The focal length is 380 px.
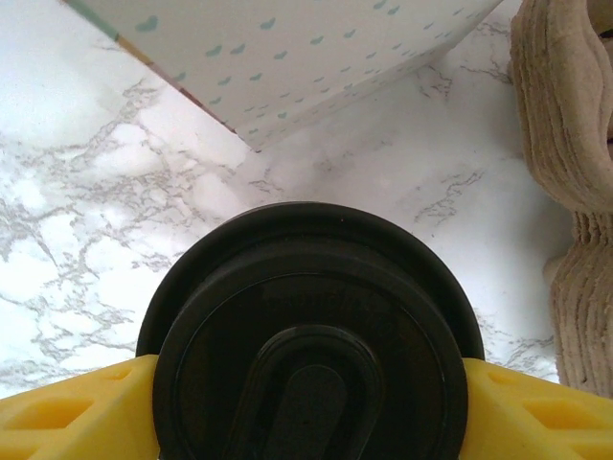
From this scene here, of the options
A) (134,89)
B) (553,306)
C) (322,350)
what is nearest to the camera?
(322,350)

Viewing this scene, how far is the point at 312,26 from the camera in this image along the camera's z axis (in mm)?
81

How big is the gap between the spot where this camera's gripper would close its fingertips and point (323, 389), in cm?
1.9

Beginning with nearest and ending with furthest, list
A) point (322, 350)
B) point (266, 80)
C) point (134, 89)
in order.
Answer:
point (322, 350)
point (266, 80)
point (134, 89)

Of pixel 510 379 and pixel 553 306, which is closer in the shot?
pixel 510 379

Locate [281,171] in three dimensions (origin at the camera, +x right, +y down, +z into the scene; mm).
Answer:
(-13, -32, 199)

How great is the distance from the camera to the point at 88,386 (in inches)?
2.92

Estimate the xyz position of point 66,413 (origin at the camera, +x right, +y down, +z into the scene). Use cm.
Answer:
(-4.6, 3.4, 7.1)

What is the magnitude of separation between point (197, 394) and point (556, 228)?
203 mm

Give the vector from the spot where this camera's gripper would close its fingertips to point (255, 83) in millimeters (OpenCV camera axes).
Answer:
(-14, -75, 6)

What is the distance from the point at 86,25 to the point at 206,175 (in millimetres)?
96

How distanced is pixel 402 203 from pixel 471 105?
0.061m

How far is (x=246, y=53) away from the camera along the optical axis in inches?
3.13

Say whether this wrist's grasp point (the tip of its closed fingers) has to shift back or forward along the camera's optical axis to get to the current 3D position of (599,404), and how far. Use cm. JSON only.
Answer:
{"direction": "back", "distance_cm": 2.6}

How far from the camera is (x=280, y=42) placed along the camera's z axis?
8.2 cm

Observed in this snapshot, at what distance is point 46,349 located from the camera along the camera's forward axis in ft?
0.689

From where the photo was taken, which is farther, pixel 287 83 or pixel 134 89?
pixel 134 89

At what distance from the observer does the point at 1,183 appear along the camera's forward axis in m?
0.200

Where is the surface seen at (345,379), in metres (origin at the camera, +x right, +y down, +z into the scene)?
(0.008, 0.029, 0.075)

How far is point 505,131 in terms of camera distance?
19.6 centimetres

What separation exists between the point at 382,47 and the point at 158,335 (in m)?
0.104

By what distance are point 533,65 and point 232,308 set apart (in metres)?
0.137

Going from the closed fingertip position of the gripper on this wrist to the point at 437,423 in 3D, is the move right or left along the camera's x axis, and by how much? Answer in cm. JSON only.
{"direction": "right", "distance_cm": 2.7}

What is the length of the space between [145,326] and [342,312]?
0.165ft

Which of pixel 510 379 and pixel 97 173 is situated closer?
pixel 510 379

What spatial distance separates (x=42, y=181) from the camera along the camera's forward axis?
0.200 m

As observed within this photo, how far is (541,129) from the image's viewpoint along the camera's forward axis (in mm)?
140
